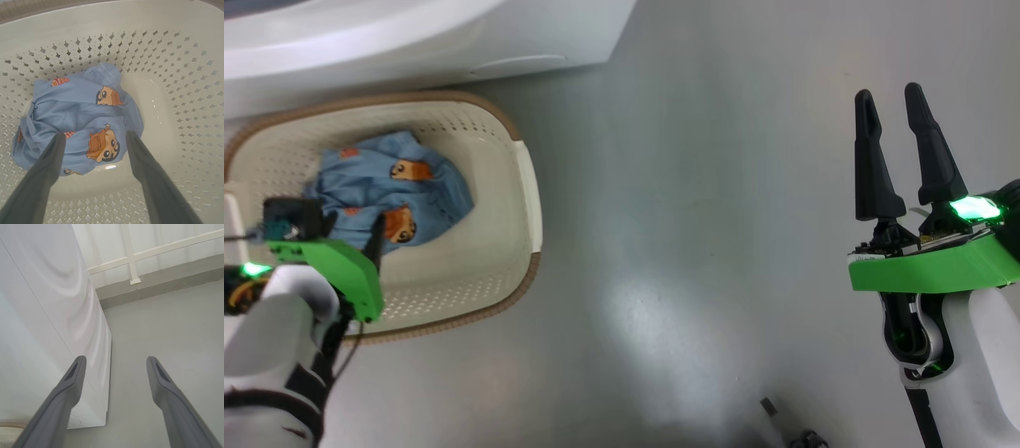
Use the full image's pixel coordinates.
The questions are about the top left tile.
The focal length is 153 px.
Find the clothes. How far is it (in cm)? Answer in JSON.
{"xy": [76, 109], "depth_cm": 17.7}
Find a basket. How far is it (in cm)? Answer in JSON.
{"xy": [181, 78], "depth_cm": 21.2}
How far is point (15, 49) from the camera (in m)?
0.143
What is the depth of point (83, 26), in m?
0.143
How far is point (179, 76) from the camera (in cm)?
21.3
